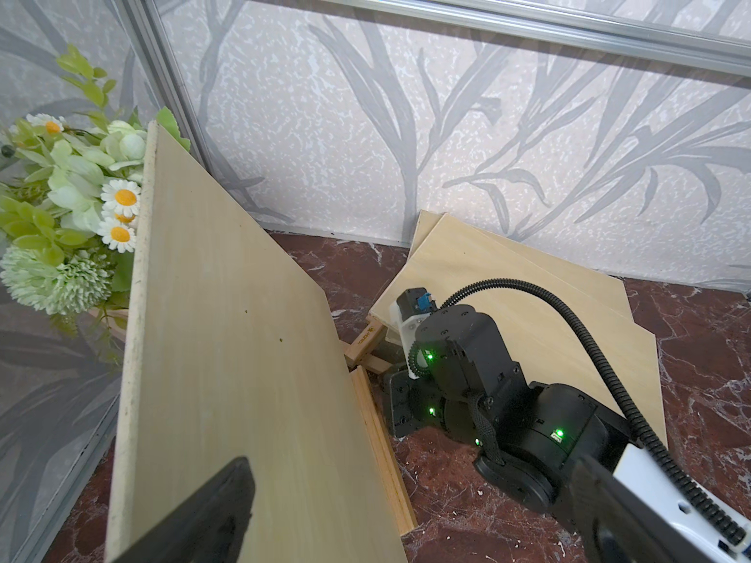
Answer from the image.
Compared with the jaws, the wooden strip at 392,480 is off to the left.
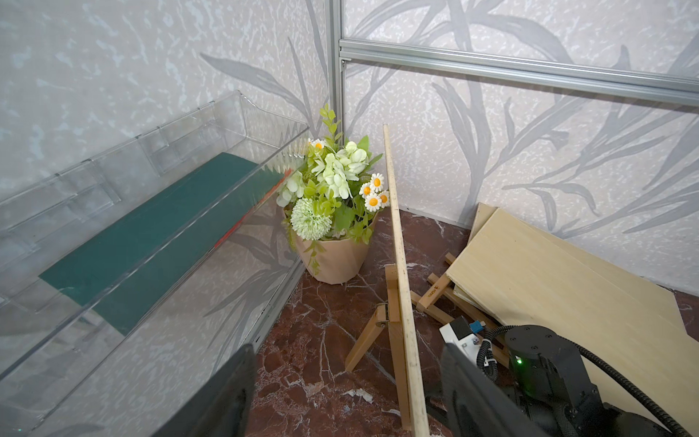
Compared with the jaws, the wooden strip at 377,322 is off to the right.
